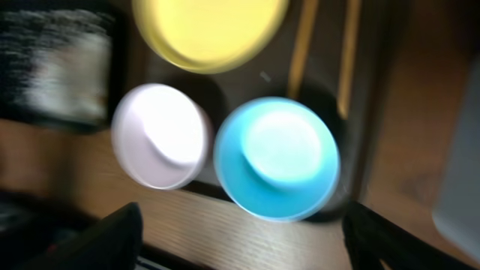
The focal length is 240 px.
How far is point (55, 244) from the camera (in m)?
0.38
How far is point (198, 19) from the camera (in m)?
0.30
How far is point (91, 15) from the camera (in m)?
0.35
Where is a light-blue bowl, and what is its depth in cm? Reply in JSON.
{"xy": [277, 201], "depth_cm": 26.4}
